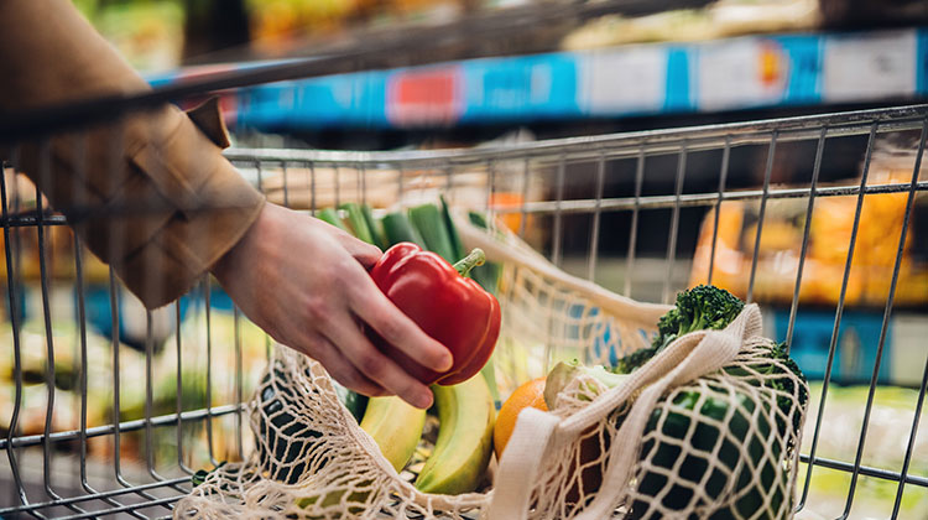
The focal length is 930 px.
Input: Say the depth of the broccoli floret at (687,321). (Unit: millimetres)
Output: approximately 606 mm
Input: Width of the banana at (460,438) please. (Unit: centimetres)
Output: approximately 3.9 cm
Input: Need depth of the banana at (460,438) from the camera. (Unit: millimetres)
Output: approximately 655 mm
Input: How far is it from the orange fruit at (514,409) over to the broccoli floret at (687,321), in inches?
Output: approximately 5.1 in
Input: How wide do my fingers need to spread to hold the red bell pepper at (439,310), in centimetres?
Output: approximately 8.3 cm
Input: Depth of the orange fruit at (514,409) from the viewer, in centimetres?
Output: approximately 63.5 cm
